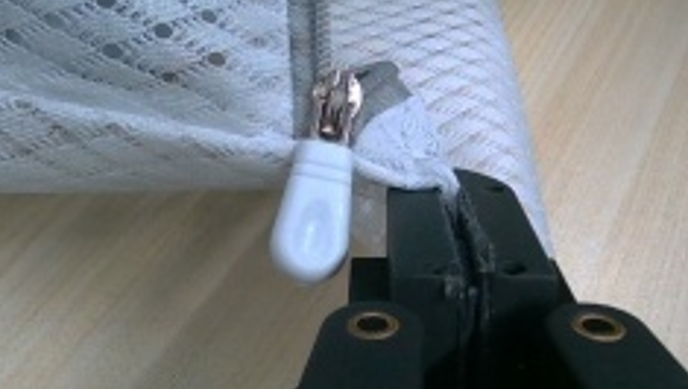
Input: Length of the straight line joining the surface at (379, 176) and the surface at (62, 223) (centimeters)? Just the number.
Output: 7.4
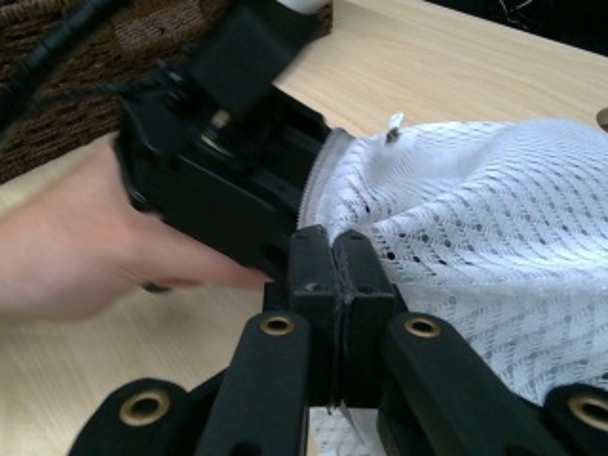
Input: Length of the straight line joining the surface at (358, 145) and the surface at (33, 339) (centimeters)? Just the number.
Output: 22.1
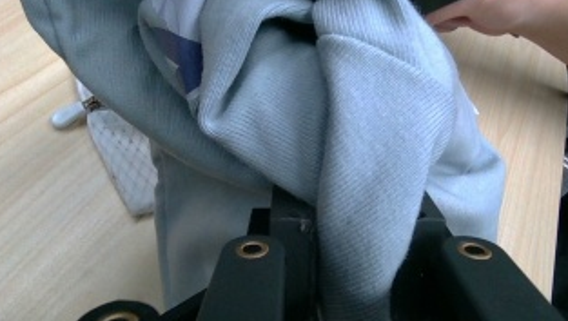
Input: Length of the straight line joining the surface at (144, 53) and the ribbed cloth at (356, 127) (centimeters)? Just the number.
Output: 6.4
